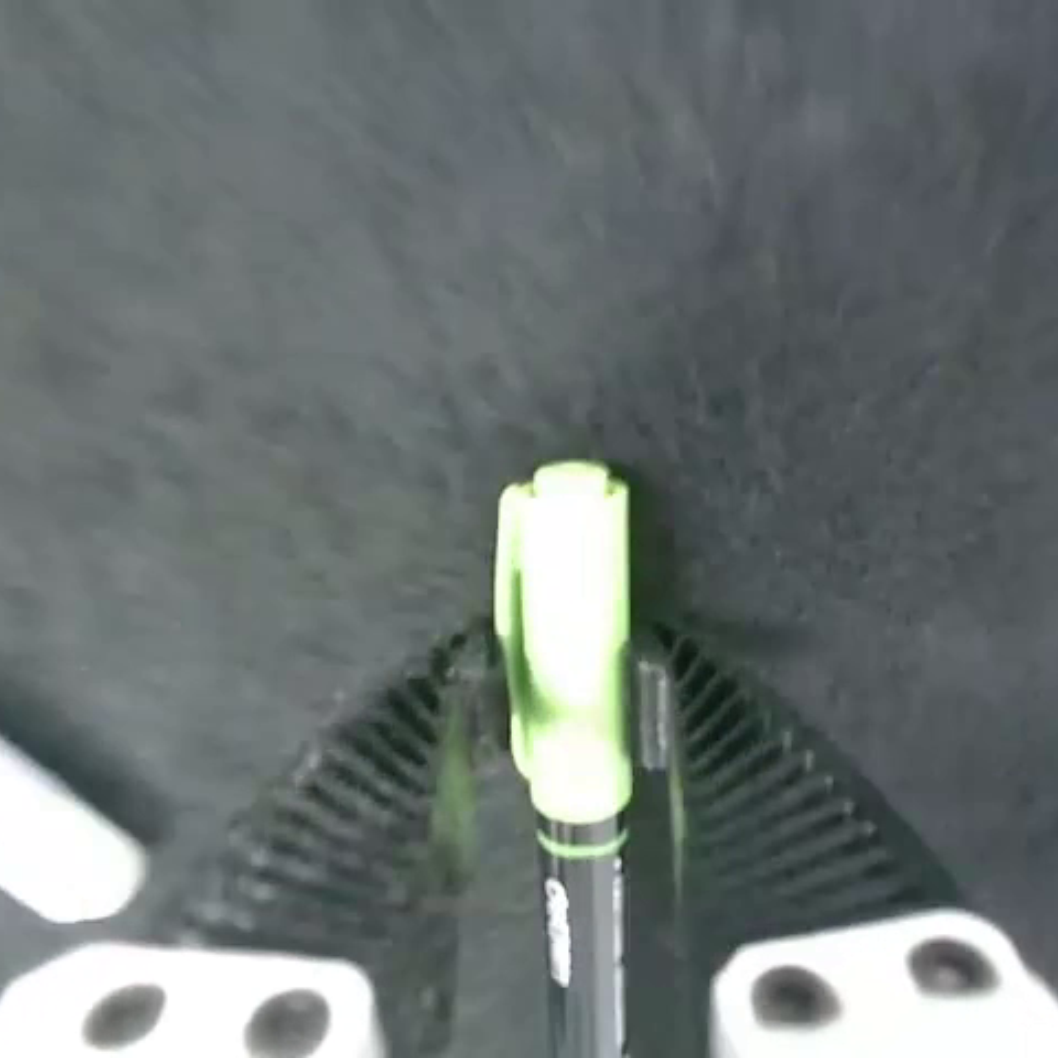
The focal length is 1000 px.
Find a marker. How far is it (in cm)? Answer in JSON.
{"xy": [563, 523], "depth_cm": 11.2}
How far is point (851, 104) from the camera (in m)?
0.104
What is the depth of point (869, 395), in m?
0.116
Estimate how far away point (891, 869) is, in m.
0.090
